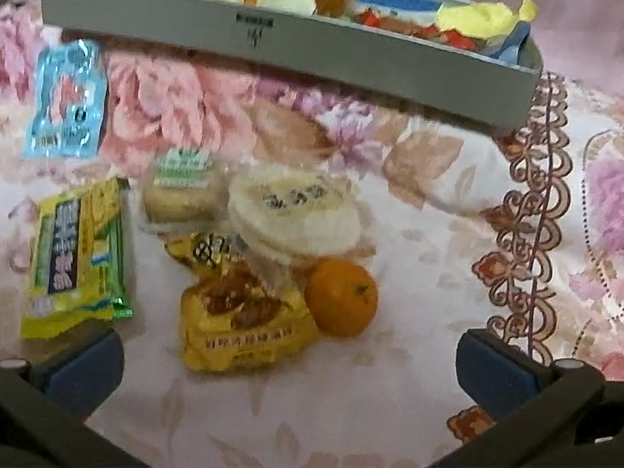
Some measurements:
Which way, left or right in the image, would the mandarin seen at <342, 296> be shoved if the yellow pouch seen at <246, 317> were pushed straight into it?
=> Right
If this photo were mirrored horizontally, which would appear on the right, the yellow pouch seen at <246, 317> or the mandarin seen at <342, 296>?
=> The yellow pouch
